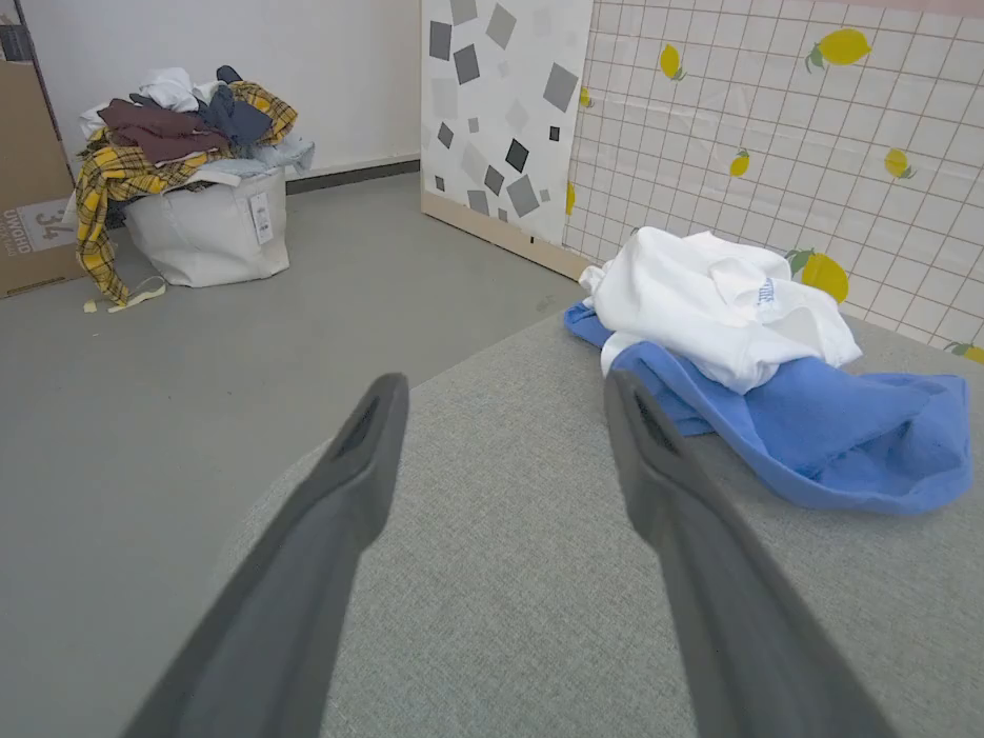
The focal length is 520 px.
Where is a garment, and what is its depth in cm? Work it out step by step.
Location: (850, 440)
Edges: (784, 498), (797, 360)
Span in pixels = √((797 − 784)² + (498 − 360)²) = 139 px
Physical span ≈ 7.3 cm
Depth = focal length × physical span / span in pixels = 520 × 7.3 / 139 = 27.3 cm
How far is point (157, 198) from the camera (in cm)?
105.6
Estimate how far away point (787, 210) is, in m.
0.91
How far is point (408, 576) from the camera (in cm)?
23.1
